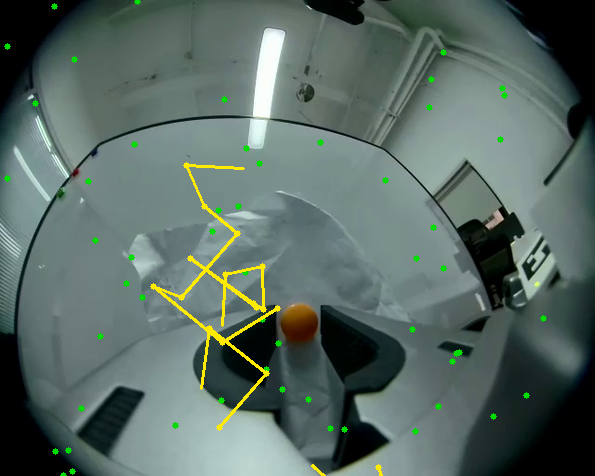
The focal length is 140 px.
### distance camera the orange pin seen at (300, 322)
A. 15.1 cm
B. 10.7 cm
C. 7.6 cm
B

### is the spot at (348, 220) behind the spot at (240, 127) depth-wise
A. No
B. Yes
A

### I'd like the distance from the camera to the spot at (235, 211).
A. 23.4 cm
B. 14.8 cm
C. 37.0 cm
B

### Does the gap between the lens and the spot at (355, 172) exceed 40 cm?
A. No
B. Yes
A

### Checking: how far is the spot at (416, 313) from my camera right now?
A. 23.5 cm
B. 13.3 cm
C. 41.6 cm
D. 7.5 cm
B

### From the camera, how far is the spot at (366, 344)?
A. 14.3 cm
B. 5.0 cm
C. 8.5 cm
B

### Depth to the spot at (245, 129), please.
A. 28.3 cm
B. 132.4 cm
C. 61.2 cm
A

